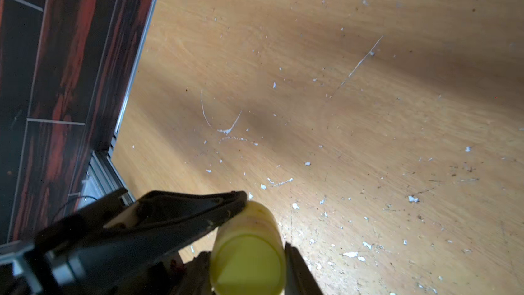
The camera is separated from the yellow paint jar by 0.080 metres.
